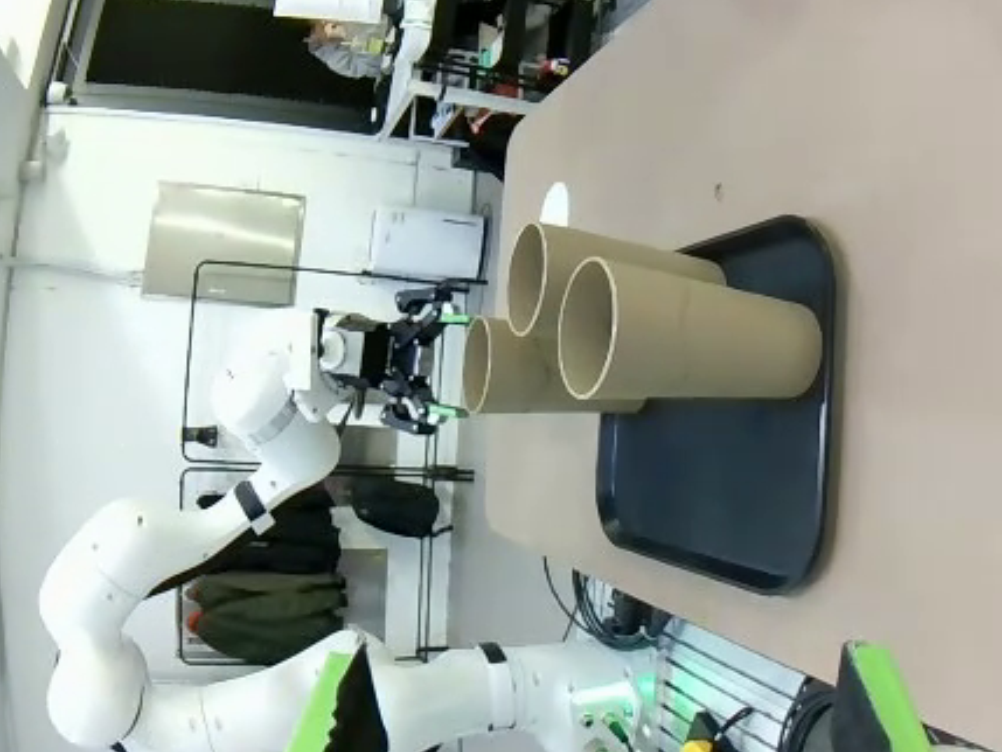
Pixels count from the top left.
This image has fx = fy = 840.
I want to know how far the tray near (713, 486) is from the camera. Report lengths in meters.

Approx. 0.658 meters.

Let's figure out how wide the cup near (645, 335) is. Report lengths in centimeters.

Approx. 7.3 centimeters.

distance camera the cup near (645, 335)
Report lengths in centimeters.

Approx. 47.8 centimeters.

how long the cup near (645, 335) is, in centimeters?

Approx. 17.1 centimeters.

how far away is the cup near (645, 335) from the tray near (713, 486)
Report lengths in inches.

Approx. 8.5 inches.

